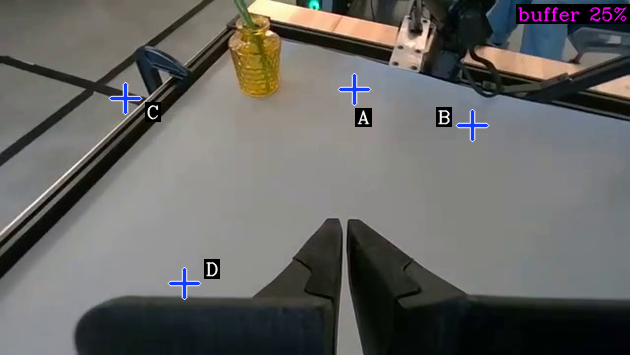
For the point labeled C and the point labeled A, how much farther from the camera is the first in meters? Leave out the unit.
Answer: 1.319
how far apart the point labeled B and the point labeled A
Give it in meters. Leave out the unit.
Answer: 0.180
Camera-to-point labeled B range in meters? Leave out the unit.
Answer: 0.454
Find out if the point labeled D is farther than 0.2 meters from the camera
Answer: Yes
